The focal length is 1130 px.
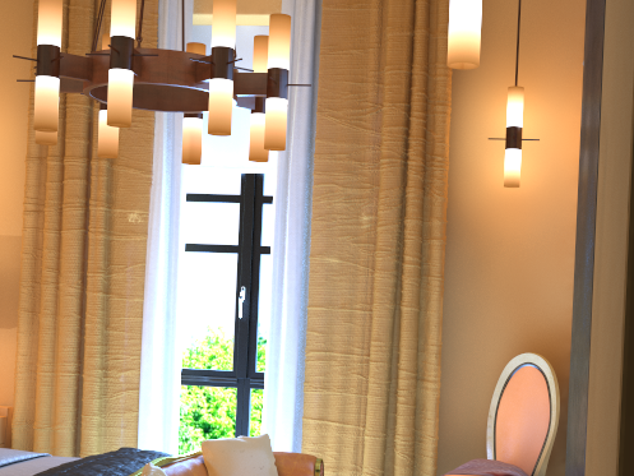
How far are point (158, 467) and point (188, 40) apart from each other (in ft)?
9.65

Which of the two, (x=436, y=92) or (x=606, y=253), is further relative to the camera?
(x=436, y=92)

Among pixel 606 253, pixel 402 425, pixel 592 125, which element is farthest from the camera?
pixel 402 425

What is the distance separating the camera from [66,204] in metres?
6.46

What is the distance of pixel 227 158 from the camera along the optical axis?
6792 mm

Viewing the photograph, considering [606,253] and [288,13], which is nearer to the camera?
[606,253]

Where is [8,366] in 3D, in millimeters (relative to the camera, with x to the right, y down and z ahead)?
(-1815, 761, 6685)

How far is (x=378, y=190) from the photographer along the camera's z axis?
626cm

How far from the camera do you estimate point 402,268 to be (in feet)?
20.4

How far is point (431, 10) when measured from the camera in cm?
628

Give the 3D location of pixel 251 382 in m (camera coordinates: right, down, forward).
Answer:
(-0.39, 0.86, 6.68)

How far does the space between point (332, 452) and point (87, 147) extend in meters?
2.21

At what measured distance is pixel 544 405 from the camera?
588 cm

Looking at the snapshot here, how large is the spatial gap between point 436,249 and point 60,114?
89.4 inches

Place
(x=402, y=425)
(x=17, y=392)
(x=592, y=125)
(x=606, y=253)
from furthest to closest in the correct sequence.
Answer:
(x=17, y=392)
(x=402, y=425)
(x=592, y=125)
(x=606, y=253)

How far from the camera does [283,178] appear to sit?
640cm

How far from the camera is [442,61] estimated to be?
6.20m

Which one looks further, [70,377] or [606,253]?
[70,377]

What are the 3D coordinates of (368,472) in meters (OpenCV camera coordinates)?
(0.28, 1.27, 6.06)

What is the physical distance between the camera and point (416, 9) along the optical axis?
6.26m

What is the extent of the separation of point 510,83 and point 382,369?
174 cm

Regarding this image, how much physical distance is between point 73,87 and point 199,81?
2.10ft

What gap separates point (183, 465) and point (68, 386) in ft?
5.14
